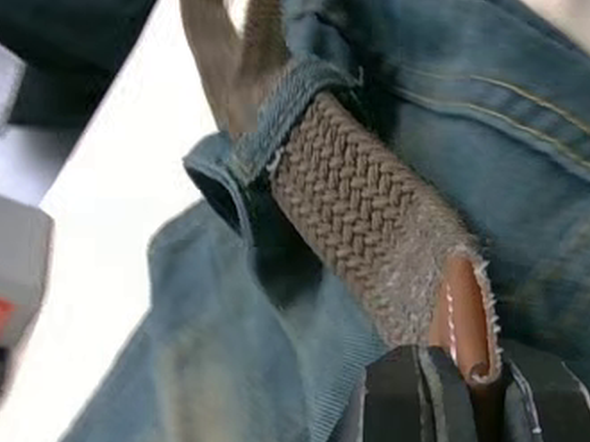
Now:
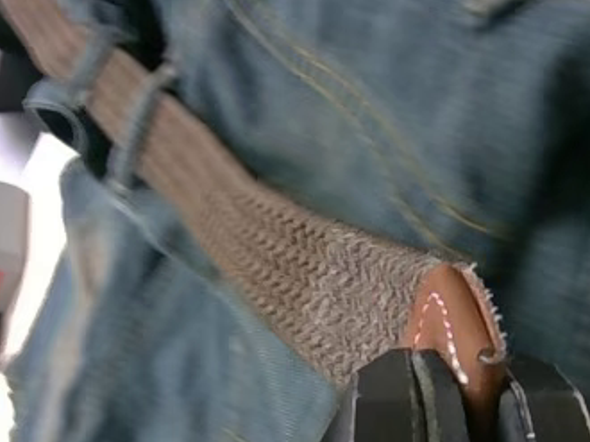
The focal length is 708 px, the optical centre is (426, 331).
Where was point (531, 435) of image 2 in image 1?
on the gripper
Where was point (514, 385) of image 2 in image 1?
on the gripper
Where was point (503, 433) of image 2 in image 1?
on the gripper
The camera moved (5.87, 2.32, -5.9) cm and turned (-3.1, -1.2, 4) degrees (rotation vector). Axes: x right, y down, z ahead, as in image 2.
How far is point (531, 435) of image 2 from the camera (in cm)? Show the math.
In image 1: it moves with the camera, so can't triangulate
Estimated depth: about 7.0 cm
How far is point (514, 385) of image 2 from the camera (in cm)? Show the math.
In image 1: it moves with the camera, so can't triangulate
Estimated depth: about 7.7 cm
